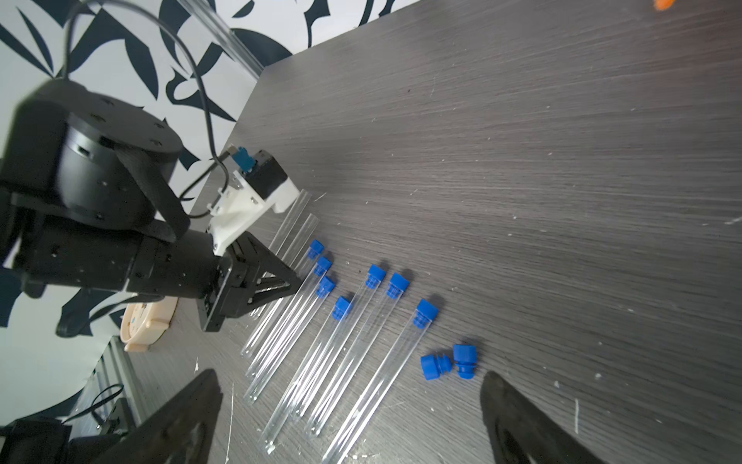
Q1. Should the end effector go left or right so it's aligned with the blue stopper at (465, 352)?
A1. right

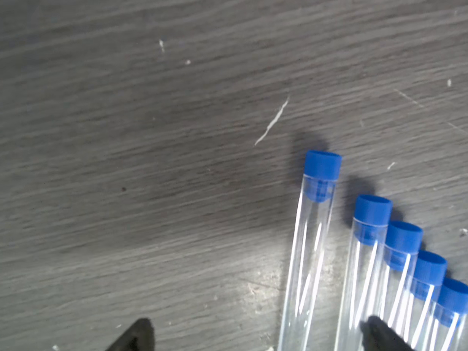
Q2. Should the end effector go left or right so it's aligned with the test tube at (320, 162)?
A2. right

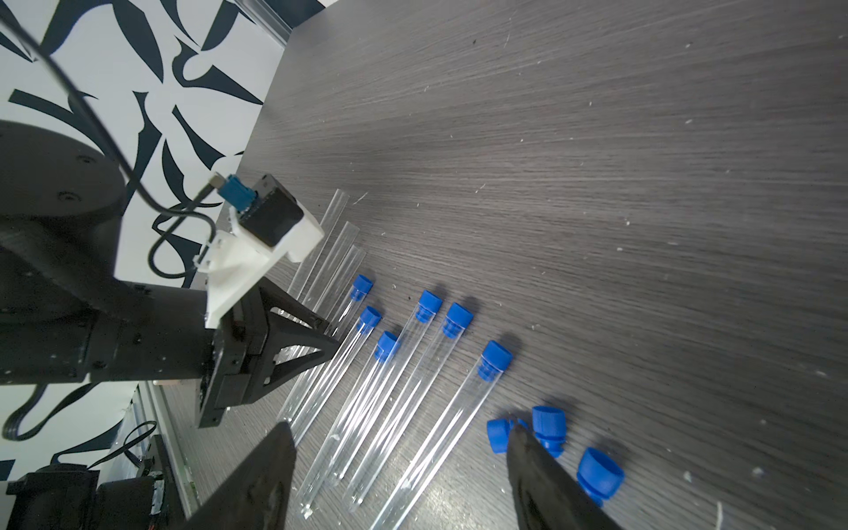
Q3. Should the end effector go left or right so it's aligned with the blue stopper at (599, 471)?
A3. right

